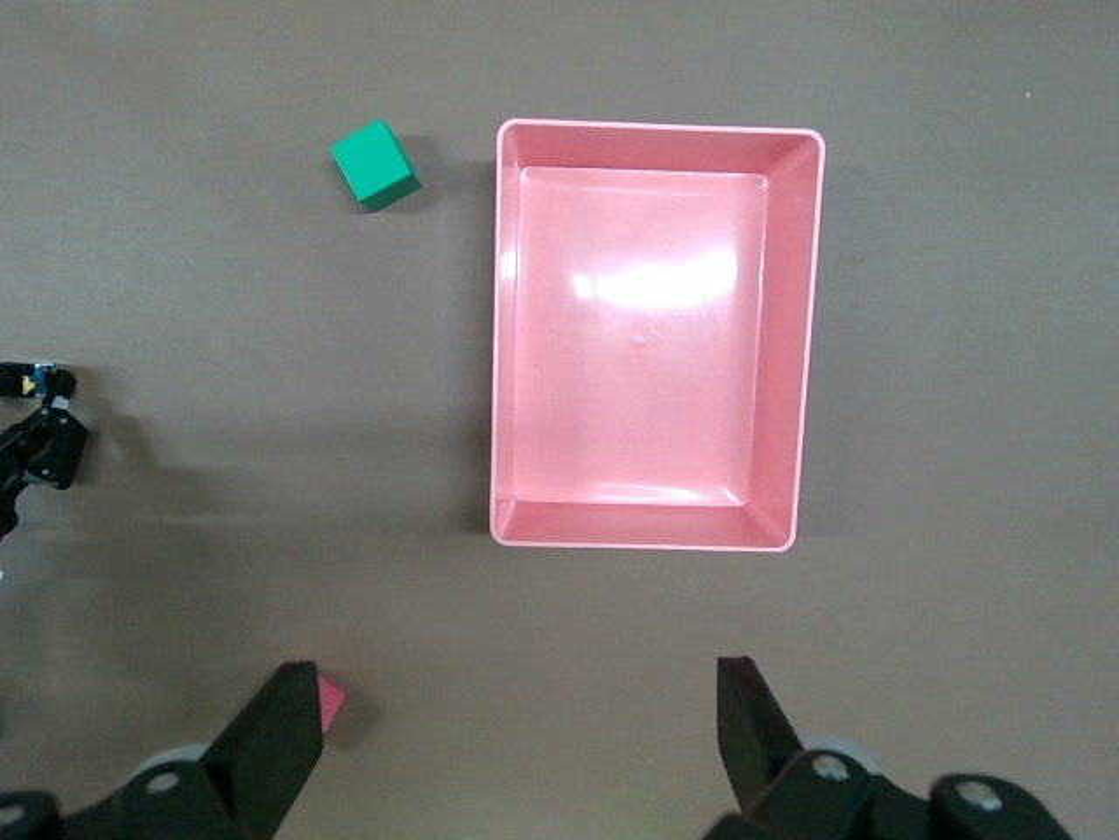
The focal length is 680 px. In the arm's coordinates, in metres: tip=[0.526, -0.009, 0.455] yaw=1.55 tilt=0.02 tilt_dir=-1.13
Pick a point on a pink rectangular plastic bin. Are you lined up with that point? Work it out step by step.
Pink rectangular plastic bin: pixel (796, 350)
Going straight down, the gripper lands at: (555, 425)
Error right in the picture ~ 0.196 m
Error up in the picture ~ 0.067 m
Picture right, in the arm's axes = (cos(yaw), sin(yaw)) = (cos(1.55), sin(1.55)) = (0.021, 1.000)
Picture up, in the arm's axes = (-sin(yaw), cos(yaw)) = (-1.000, 0.021)
Move = error right * picture right + error up * picture up = 0.196 * (0.021, 1.000) + 0.067 * (-1.000, 0.021) = (-0.063, 0.197) m
Target = tip + move = (0.526, -0.009) + (-0.063, 0.197) = (0.463, 0.188) m
Length of the move = sqrt((-0.063)**2 + 0.197**2) = 0.207 m
Lined up (within 0.02 m)? 0.207 >= 0.02, so no
